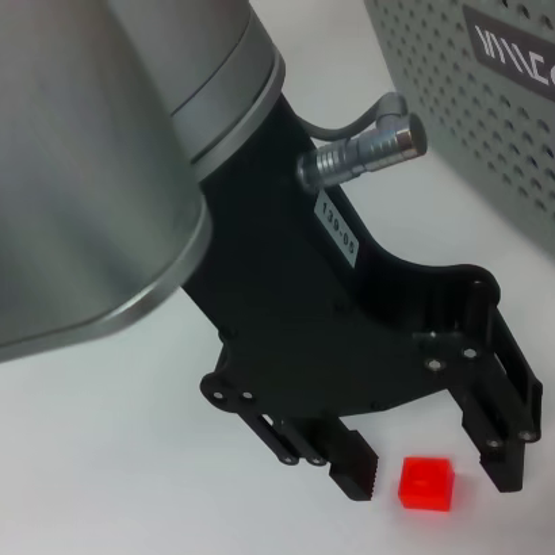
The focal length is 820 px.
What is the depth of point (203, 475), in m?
0.33
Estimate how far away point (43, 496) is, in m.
0.36
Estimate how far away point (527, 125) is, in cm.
26.8
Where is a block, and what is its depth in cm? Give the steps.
Position in the image: (428, 482)
Opposite edges: (424, 511), (429, 457)
Apparent size = √((429 − 424)² + (511 − 457)²) = 54 px
Physical size ≈ 1.8 cm
Distance from the camera = focal length × physical size / apparent size = 820 × 1.8 / 54 = 27.3 cm
